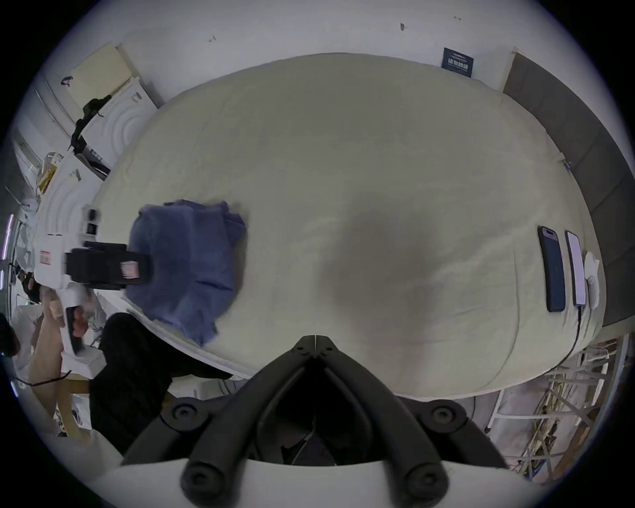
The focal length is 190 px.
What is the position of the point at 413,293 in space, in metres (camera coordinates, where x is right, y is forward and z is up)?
(0.103, 0.183, -0.042)

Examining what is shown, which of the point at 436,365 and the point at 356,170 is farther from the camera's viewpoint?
the point at 356,170

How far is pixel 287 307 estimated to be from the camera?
199 mm

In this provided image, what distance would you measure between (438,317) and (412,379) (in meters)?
0.073

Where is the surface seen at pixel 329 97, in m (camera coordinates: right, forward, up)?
(0.027, 0.321, 0.349)

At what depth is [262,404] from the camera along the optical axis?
0.151 feet

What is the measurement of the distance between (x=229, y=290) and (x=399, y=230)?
0.725ft

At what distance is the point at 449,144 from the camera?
0.240 metres

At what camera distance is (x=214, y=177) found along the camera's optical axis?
27.6 cm

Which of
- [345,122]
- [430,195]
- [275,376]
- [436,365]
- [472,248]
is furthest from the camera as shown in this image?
[345,122]

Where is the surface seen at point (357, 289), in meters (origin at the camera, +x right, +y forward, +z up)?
(0.042, 0.194, -0.037)

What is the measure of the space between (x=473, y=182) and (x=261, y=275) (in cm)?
33.8

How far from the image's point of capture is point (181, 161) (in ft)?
1.045

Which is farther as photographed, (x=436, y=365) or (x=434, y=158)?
(x=434, y=158)

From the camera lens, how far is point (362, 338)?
178mm

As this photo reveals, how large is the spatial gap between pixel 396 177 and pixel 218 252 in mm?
255

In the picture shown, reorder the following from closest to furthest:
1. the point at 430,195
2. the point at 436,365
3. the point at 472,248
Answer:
the point at 436,365, the point at 472,248, the point at 430,195

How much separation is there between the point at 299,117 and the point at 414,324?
1.269ft

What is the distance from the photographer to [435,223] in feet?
0.663

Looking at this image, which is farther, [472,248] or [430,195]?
[430,195]

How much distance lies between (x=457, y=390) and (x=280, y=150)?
0.414 meters

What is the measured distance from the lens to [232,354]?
0.198 metres

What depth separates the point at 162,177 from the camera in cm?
31.7
